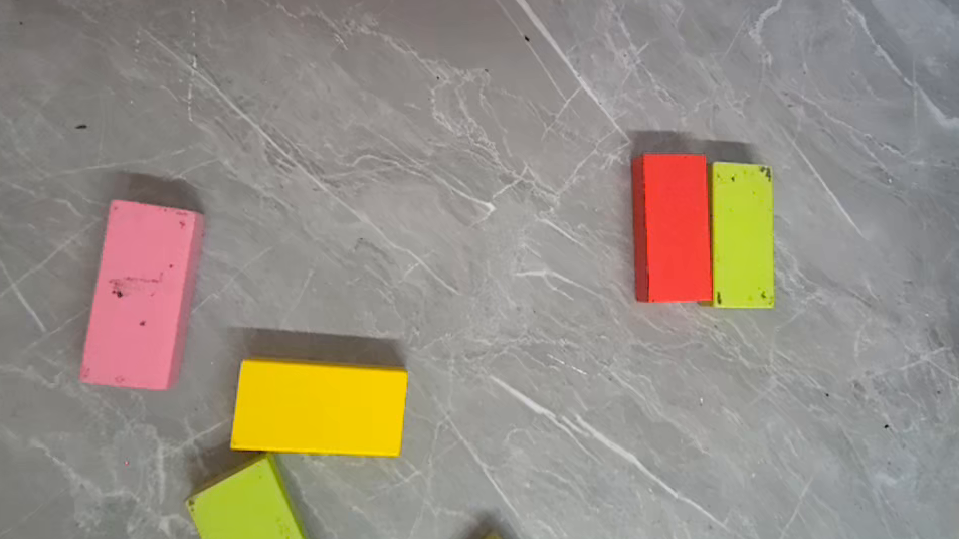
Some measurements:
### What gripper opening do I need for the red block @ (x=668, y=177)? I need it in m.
0.033 metres

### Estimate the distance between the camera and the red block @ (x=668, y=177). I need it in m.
0.292 metres

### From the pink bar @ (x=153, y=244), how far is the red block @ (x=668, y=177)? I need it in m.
0.201 metres

